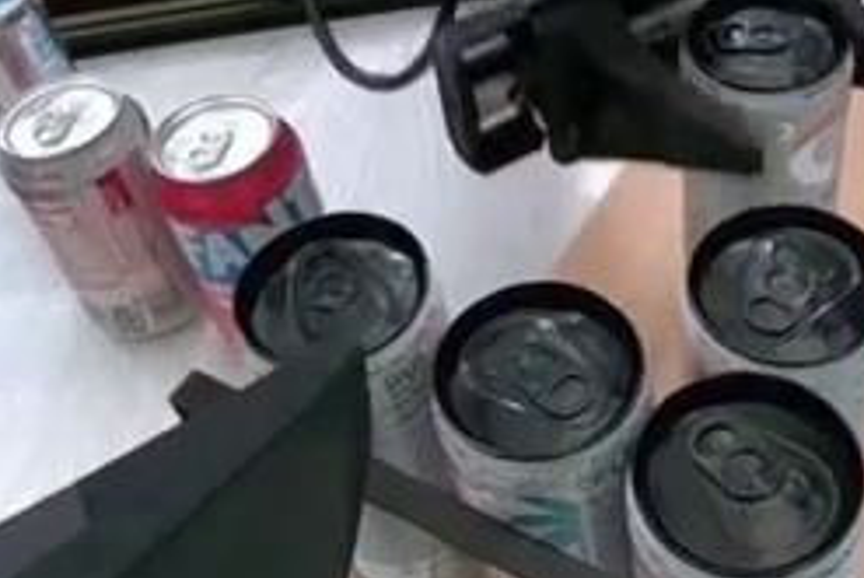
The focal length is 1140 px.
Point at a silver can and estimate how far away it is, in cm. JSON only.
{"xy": [75, 127], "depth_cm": 47.9}
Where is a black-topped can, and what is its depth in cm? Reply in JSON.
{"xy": [792, 285], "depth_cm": 30.2}
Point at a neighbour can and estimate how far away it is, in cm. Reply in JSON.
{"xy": [334, 289], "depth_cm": 31.0}
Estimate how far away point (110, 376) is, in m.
0.54
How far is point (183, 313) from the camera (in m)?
0.55
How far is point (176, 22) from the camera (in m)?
0.73
